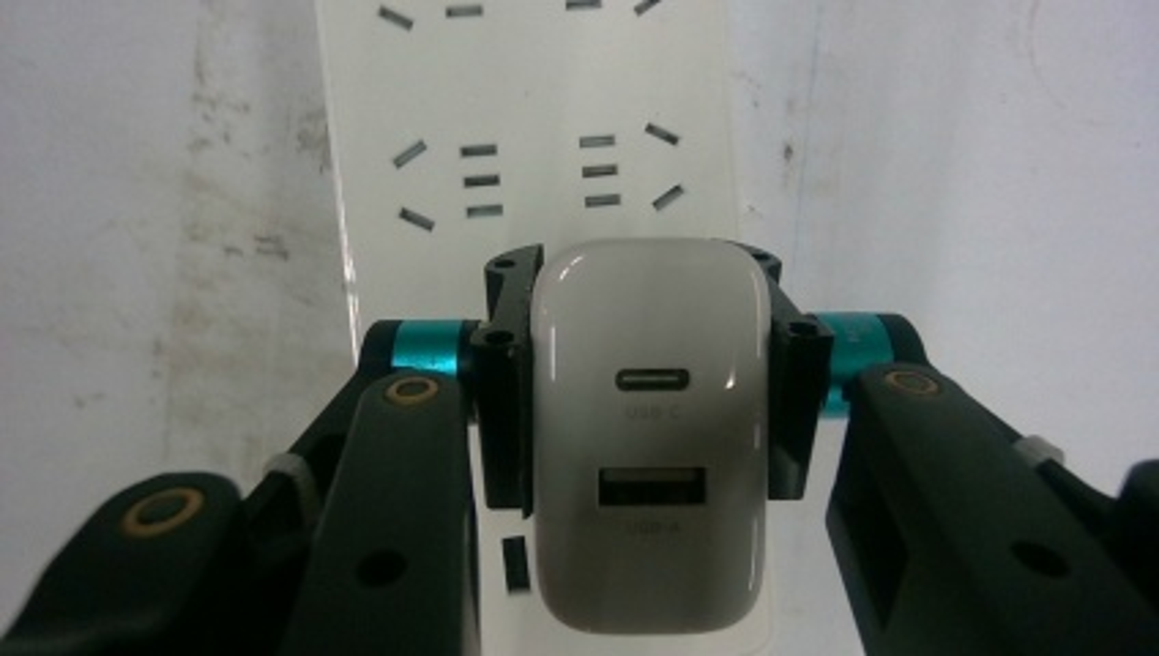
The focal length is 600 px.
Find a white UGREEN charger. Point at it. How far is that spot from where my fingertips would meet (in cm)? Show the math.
Where the fingertips would meet: at (625, 362), depth ≈ 11.2 cm
White UGREEN charger: at (649, 312), depth ≈ 8.7 cm
Forward = object depth − fingertip depth = 8.7 − 11.2 = -2.5 cm
Right of the fingertips ≈ 0.1 cm
Down from the fingertips ≈ -0.9 cm
Straight-line distance = √(forward² + right² + down²) = √((-2.5)² + 0.1² + (-0.9)²) = 2.7 cm
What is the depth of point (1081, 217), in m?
0.17
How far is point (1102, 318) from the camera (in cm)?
16.9
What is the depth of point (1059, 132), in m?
0.17
